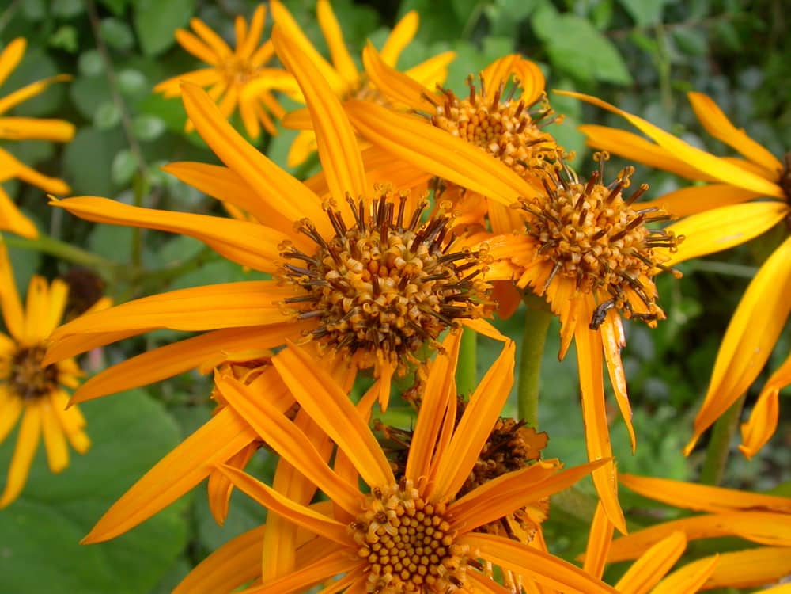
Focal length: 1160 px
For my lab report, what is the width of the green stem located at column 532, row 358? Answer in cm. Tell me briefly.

About 0.3 centimetres across.

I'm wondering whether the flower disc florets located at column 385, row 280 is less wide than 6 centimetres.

yes

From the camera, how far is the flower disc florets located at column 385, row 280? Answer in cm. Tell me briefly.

Somewhere near 15.0 centimetres.

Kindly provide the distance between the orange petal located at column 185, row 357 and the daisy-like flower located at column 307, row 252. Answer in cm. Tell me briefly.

Just about 2.2 centimetres.

